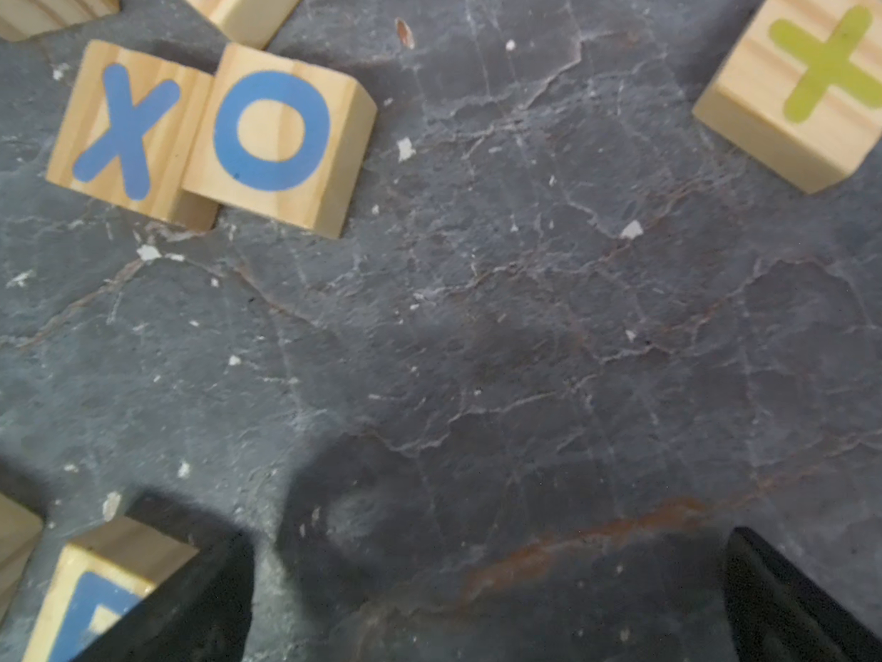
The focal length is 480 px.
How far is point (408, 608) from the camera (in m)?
0.102
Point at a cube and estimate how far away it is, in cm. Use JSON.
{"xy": [288, 120], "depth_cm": 9.6}
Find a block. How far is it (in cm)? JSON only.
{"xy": [811, 85], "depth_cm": 8.9}
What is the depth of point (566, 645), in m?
0.099
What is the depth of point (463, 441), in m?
0.104
